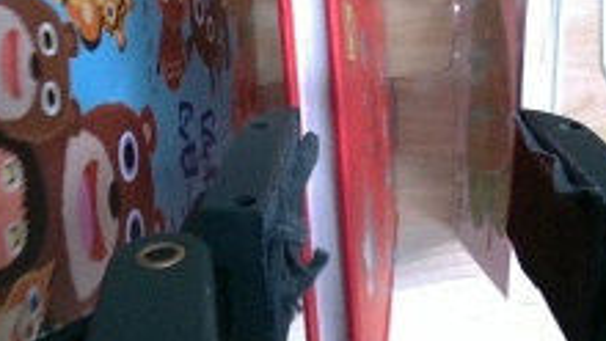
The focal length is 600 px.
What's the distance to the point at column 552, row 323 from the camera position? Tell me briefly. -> 42.1 cm or so.
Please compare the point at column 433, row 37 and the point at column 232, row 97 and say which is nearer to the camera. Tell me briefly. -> The point at column 232, row 97 is in front.
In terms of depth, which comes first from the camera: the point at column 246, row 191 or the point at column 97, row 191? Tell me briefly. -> The closer one is the point at column 246, row 191.
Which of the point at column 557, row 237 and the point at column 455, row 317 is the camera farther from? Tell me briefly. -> The point at column 455, row 317 lies farther out.
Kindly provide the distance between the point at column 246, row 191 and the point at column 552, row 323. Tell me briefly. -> ~40.2 cm
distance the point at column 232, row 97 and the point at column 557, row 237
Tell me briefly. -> approx 18.8 cm
